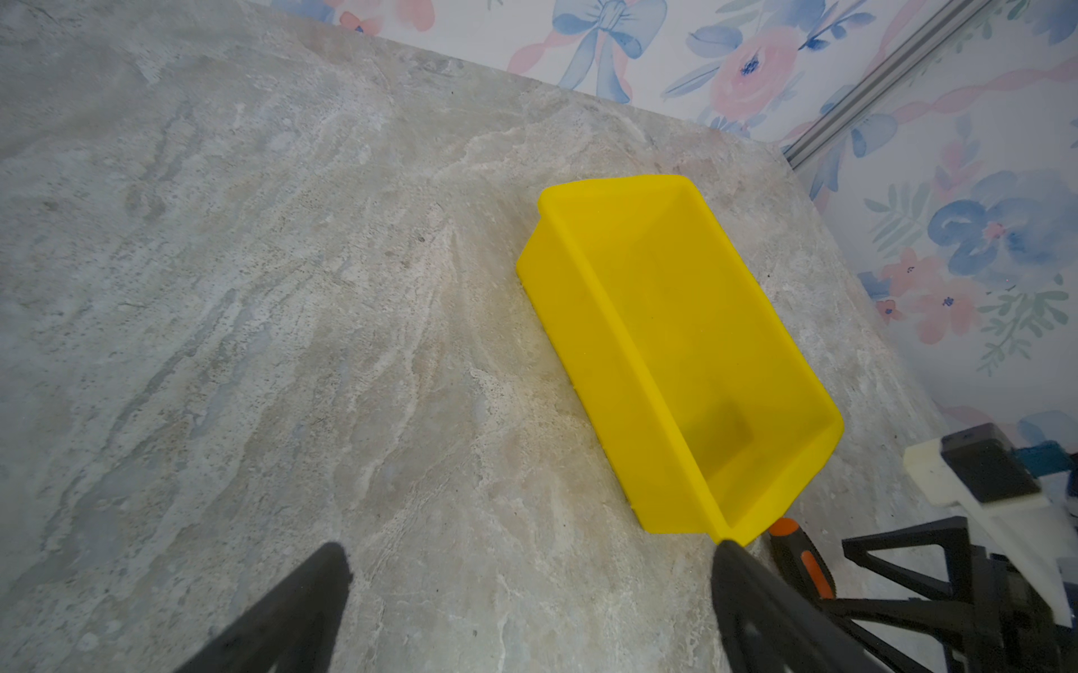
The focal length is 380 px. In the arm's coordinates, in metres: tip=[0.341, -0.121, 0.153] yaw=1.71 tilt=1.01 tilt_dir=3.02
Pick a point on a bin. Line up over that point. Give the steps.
Bin: pixel (612, 379)
Spot straight below the gripper: (429, 563)
Offset right in the image ≈ 0.100 m
Offset up in the image ≈ 0.100 m
Image right, in the arm's axes = (cos(yaw), sin(yaw)) = (cos(1.71), sin(1.71)) = (-0.139, 0.990)
Image up, in the arm's axes = (-sin(yaw), cos(yaw)) = (-0.990, -0.139)
Move = offset right × image right + offset up × image up = 0.100 × (-0.139, 0.990) + 0.100 × (-0.990, -0.139) = (-0.113, 0.085) m
Target = tip + move = (0.341, -0.121) + (-0.113, 0.085) = (0.228, -0.036) m
Distance to move = √((-0.113)² + 0.085²) = 0.141 m
Lined up to begin with (within 0.02 m)? 0.141 ≥ 0.02, so no
